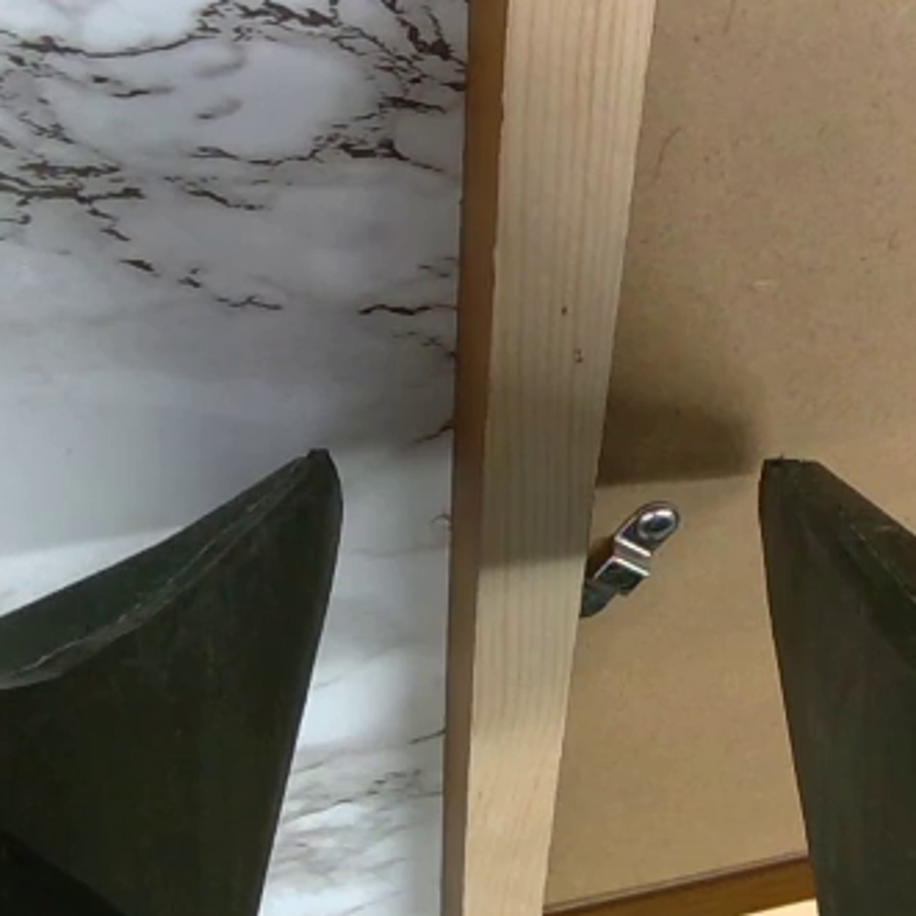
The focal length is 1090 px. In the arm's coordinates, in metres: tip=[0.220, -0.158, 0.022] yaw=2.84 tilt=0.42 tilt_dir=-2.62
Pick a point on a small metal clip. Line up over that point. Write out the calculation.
Small metal clip: at (615, 571)
Going straight down, the gripper lands at: (556, 487)
Error right in the picture ≈ 0.011 m
Error up in the picture ≈ -0.024 m
Picture right, in the arm's axes = (cos(yaw), sin(yaw)) = (cos(2.84), sin(2.84)) = (-0.955, 0.297)
Picture up, in the arm's axes = (-sin(yaw), cos(yaw)) = (-0.297, -0.955)
Move = error right * picture right + error up * picture up = 0.011 * (-0.955, 0.297) + (-0.024) * (-0.297, -0.955) = (-0.003, 0.026) m
Goal = tip + move = (0.220, -0.158) + (-0.003, 0.026) = (0.217, -0.132) m
Length of the move = sqrt((-0.003)^2 + 0.026^2) = 0.026 m
Lined up before the move (within 0.02 m)? 0.026 >= 0.02, so no
